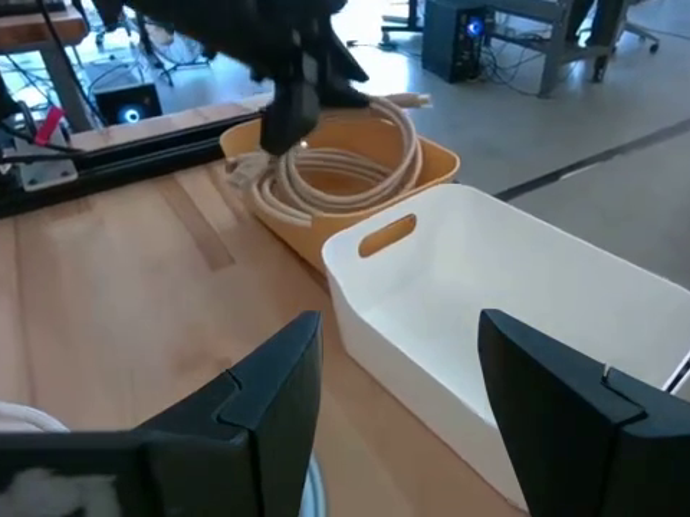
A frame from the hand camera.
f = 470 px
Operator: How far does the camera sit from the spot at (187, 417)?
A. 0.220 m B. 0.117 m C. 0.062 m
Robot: C
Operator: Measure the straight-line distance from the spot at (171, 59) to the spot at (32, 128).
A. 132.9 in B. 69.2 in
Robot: A
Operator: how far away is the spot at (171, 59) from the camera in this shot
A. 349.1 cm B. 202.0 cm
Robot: A
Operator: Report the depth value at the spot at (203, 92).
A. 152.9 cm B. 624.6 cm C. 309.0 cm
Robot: C
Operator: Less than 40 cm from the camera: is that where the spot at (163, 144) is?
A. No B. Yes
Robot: A
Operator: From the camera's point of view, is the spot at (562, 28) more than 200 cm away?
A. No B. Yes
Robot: B
